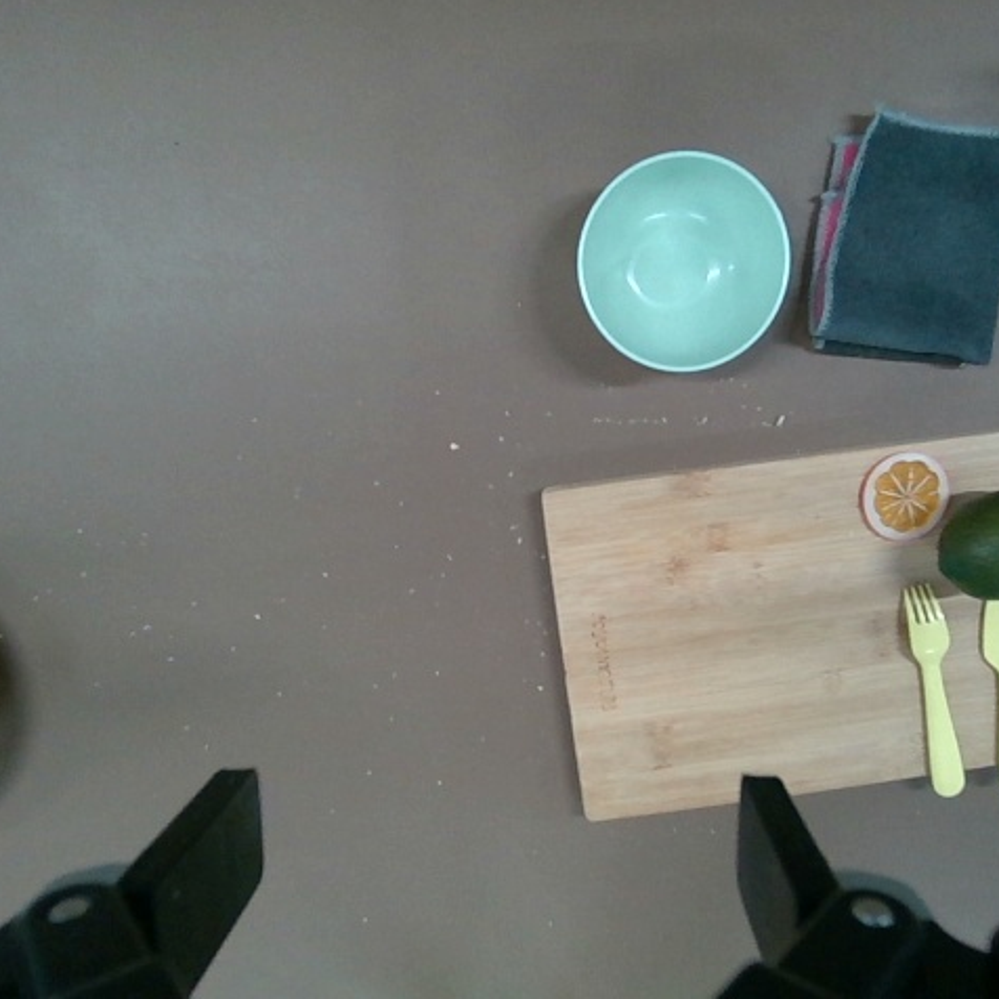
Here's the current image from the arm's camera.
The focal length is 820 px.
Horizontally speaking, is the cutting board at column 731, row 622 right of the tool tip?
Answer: yes
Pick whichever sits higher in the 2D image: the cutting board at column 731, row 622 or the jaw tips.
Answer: the cutting board at column 731, row 622
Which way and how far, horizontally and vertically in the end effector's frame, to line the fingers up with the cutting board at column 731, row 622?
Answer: right by 5.0 inches / down by 2.6 inches
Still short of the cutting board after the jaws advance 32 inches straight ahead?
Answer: no
